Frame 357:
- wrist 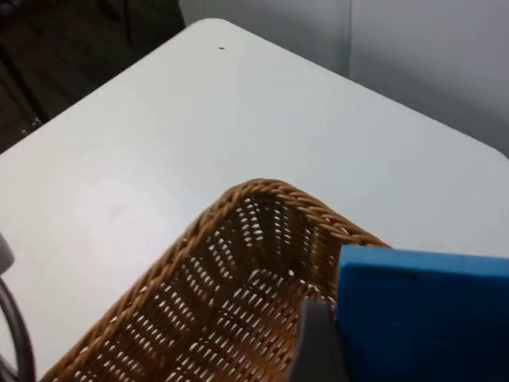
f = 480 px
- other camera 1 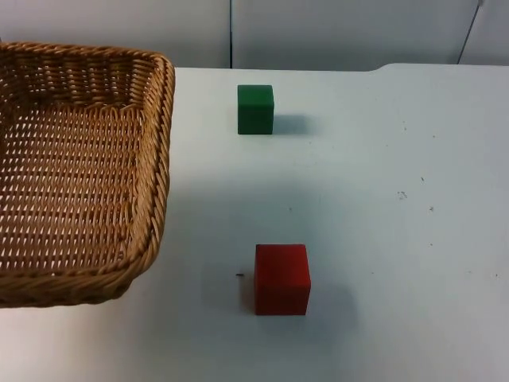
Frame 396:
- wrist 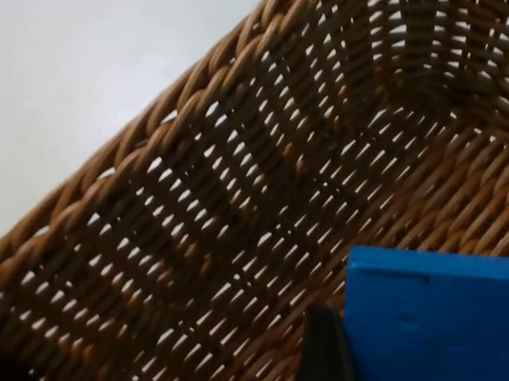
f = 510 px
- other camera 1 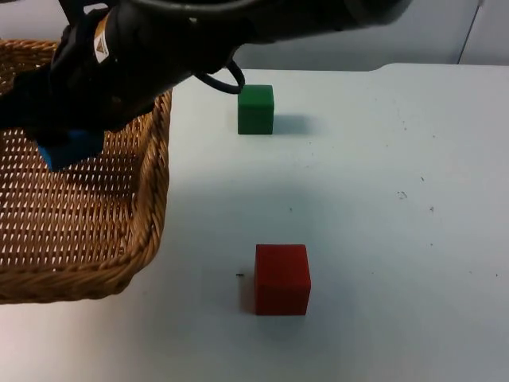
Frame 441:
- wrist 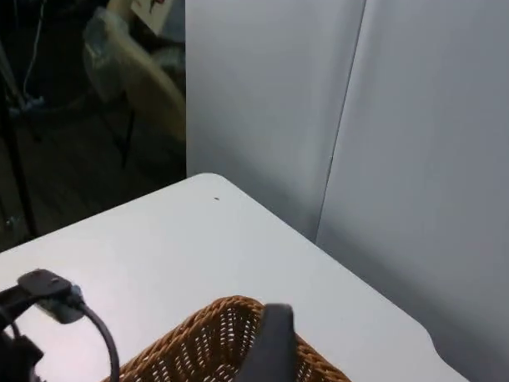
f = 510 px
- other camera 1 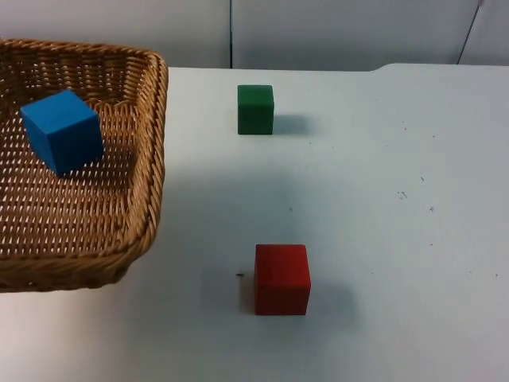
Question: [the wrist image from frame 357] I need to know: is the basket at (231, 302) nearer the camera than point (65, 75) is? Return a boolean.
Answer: true

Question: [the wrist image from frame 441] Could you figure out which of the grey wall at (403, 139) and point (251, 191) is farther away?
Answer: I think point (251, 191).

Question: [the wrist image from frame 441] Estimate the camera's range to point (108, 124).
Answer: Depth: 2724 millimetres.

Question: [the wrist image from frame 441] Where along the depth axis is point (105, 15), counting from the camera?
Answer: I'd estimate 1872 millimetres.

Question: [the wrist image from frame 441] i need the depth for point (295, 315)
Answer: The camera is 729 millimetres from point (295, 315).

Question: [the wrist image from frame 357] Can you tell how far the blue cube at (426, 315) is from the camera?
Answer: 112 millimetres or so.

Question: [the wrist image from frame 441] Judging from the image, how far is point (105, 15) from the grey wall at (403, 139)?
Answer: 1481 millimetres or so.

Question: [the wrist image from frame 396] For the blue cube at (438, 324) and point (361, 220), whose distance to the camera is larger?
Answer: Looks like point (361, 220).

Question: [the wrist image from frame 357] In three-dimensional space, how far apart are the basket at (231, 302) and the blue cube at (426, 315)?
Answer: They're about 366 millimetres apart.

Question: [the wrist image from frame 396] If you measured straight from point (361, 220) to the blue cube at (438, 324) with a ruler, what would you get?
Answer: Looks like 167 millimetres.

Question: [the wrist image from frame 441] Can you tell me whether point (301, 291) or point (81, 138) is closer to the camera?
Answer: Point (301, 291), it seems.

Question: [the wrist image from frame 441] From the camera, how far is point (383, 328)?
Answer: Point (383, 328) sits about 730 millimetres away.

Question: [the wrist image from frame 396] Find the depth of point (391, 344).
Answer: 115 millimetres.

